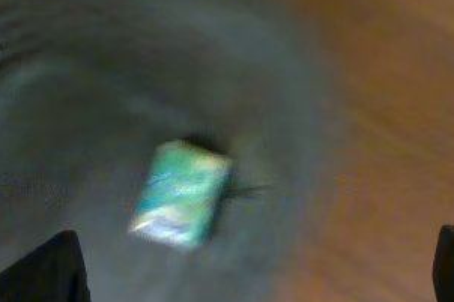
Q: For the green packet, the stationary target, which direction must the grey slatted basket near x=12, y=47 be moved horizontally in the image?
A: right
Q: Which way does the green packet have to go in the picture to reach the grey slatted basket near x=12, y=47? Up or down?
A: up
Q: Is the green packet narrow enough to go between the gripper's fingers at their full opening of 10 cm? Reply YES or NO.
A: YES
